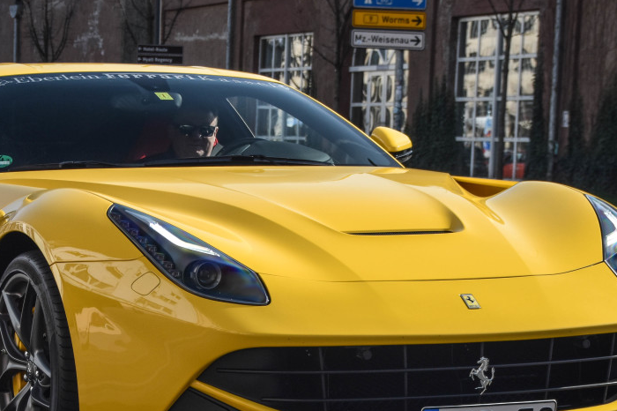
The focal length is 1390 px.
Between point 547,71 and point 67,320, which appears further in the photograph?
point 547,71

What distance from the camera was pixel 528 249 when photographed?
4.24 metres

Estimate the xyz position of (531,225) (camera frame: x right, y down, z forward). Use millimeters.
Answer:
(706, 64, 4452)

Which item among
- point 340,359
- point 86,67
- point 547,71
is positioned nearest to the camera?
point 340,359

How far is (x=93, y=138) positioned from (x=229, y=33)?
3231 cm

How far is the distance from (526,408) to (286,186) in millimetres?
1166

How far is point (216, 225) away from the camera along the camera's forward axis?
4.04 m

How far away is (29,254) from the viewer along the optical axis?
4.18 metres

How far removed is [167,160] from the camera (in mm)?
5032

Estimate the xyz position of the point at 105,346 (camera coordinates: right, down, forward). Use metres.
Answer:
(-0.56, 0.39, 3.82)

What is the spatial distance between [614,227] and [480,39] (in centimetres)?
2543

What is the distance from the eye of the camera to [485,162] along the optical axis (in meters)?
29.8

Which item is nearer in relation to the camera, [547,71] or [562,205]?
[562,205]

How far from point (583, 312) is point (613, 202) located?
20164 mm

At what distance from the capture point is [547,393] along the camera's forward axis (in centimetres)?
390

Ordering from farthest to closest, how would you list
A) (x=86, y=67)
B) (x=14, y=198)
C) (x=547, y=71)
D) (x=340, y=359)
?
(x=547, y=71) > (x=86, y=67) > (x=14, y=198) > (x=340, y=359)

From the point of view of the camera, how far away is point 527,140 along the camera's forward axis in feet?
92.9

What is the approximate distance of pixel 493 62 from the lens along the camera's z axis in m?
29.2

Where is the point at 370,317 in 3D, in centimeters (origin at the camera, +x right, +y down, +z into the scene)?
(17, 30, 375)

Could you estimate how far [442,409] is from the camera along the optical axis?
3.77m

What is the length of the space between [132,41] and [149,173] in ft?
119

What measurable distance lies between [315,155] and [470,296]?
157cm
